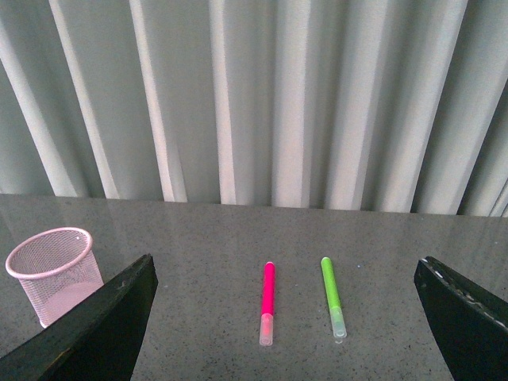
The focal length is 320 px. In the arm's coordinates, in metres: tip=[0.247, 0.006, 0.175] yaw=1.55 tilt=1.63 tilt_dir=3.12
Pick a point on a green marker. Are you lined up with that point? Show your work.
Green marker: pixel (332, 295)
Going straight down, the gripper lands: below the picture
Gap right in the picture ≈ 0.092 m
Gap up in the picture ≈ 0.242 m
Picture right, in the arm's axes = (cos(yaw), sin(yaw)) = (cos(1.55), sin(1.55)) = (0.021, 1.000)
Picture up, in the arm's axes = (-sin(yaw), cos(yaw)) = (-1.000, 0.021)
Move = gap right × picture right + gap up × picture up = 0.092 × (0.021, 1.000) + 0.242 × (-1.000, 0.021) = (-0.240, 0.097) m
Target = tip + move = (0.247, 0.006) + (-0.240, 0.097) = (0.007, 0.103) m
Distance to move = √((-0.240)² + 0.097²) = 0.259 m
Lined up (within 0.02 m)? 0.259 ≥ 0.02, so no
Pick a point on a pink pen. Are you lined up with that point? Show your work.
Pink pen: pixel (268, 285)
Going straight down, the gripper lands: below the picture
Gap right in the picture ≈ 0.006 m
Gap up in the picture ≈ 0.262 m
Picture right, in the arm's axes = (cos(yaw), sin(yaw)) = (cos(1.55), sin(1.55)) = (0.021, 1.000)
Picture up, in the arm's axes = (-sin(yaw), cos(yaw)) = (-1.000, 0.021)
Move = gap right × picture right + gap up × picture up = 0.006 × (0.021, 1.000) + 0.262 × (-1.000, 0.021) = (-0.262, 0.012) m
Target = tip + move = (0.247, 0.006) + (-0.262, 0.012) = (-0.015, 0.018) m
Distance to move = √((-0.262)² + 0.012²) = 0.262 m
Lined up (within 0.02 m)? 0.262 ≥ 0.02, so no
